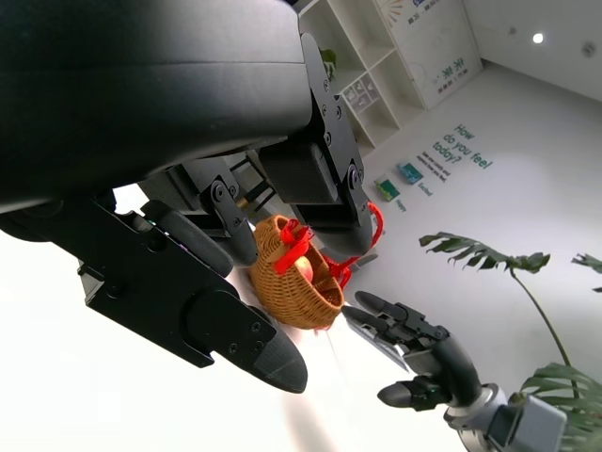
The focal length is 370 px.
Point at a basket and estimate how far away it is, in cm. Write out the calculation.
Location: (296, 283)
Opposite edges: (260, 221), (320, 328)
Size in the image = √((320 - 260)² + (328 - 221)²) = 123 px
Real size ≈ 18.2 cm
Distance = focal length × real size / size in the image = 370 × 18.2 / 123 = 54.7 cm
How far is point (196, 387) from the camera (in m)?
0.321
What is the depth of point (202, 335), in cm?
10.2
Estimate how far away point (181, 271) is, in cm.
9.5
